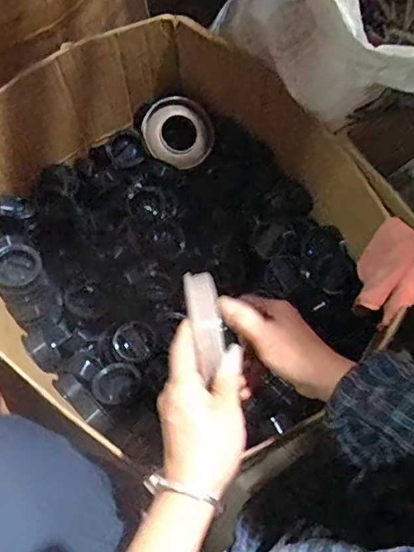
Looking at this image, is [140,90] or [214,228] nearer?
[214,228]

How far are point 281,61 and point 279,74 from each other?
2.0 cm

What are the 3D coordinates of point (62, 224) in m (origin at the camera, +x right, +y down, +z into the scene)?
(-0.255, -0.089, 0.884)

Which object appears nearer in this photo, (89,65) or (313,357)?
(313,357)

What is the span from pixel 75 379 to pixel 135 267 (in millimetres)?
245

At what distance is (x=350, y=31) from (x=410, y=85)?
0.089 meters

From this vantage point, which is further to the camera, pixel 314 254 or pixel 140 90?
pixel 140 90

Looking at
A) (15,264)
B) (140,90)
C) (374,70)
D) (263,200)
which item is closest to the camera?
(374,70)

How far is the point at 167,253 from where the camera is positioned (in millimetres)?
880

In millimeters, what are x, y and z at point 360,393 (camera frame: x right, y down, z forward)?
(130, 100, 416)

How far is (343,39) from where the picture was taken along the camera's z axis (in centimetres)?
53.8

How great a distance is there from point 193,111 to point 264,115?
0.150 metres

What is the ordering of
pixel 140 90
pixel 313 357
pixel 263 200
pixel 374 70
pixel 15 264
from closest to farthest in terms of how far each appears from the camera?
pixel 313 357, pixel 374 70, pixel 15 264, pixel 263 200, pixel 140 90

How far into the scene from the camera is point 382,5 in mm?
624

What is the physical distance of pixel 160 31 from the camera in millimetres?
865

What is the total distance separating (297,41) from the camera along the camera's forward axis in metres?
0.672

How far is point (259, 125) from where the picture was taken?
85.2cm

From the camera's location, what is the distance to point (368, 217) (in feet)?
2.310

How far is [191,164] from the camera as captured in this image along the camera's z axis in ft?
2.960

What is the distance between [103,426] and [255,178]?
0.472 meters

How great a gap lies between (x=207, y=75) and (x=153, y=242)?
29.7cm

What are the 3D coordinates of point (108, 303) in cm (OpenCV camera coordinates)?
(-16.2, 4.6, 81.4)

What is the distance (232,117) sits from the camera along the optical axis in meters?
0.894
